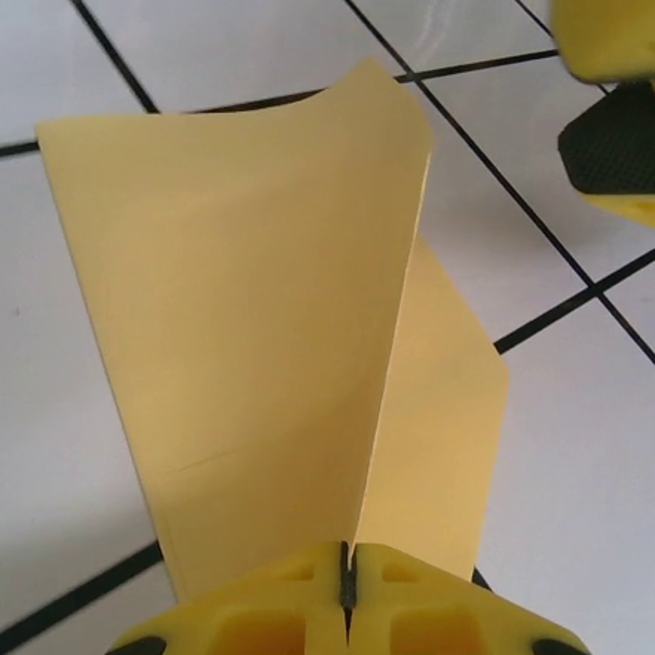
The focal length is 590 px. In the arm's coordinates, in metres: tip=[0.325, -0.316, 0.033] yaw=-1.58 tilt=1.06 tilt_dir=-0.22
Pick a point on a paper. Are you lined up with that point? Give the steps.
Paper: pixel (254, 312)
Going straight down, the gripper lands at: (304, 599)
Offset right in the image ≈ -0.015 m
Offset up in the image ≈ 0.064 m
Image right, in the arm's axes = (cos(yaw), sin(yaw)) = (cos(-1.58), sin(-1.58)) = (-0.009, -1.000)
Image up, in the arm's axes = (-sin(yaw), cos(yaw)) = (1.000, -0.009)
Move = offset right × image right + offset up × image up = -0.015 × (-0.009, -1.000) + 0.064 × (1.000, -0.009) = (0.064, 0.014) m
Goal = tip + move = (0.325, -0.316) + (0.064, 0.014) = (0.389, -0.302) m
Distance to move = √(0.064² + 0.014²) = 0.066 m
Lined up (within 0.02 m)? 0.066 ≥ 0.02, so no
